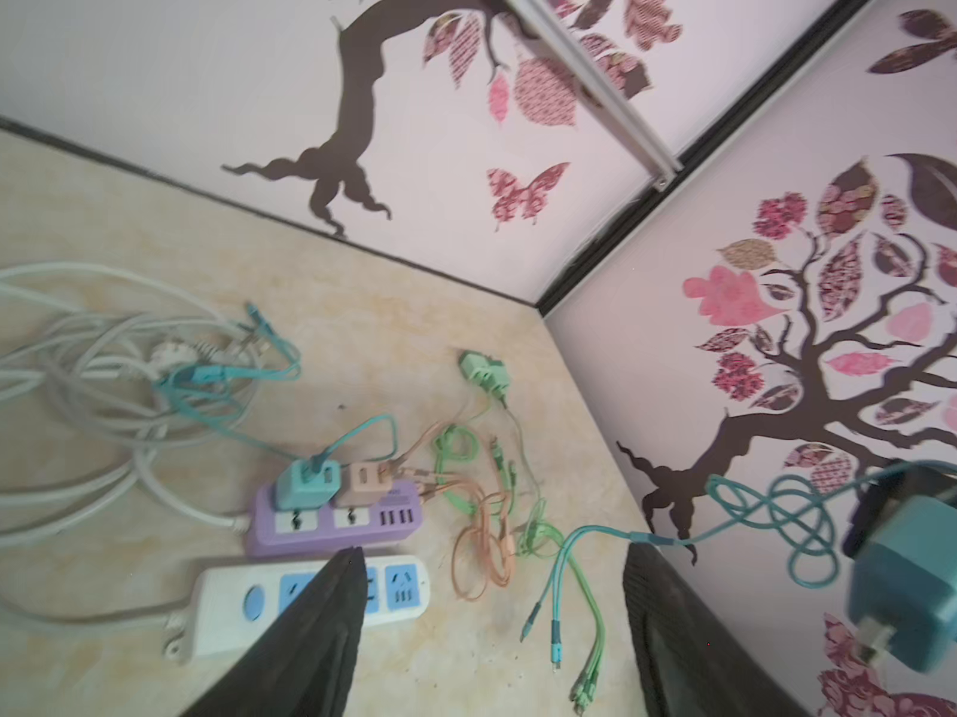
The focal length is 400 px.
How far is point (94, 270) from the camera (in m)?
0.381
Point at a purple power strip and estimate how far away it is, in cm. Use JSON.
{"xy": [328, 529], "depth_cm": 35.5}
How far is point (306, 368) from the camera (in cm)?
47.5
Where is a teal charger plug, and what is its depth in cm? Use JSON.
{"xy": [926, 566], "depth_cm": 14.0}
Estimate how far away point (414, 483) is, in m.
0.442
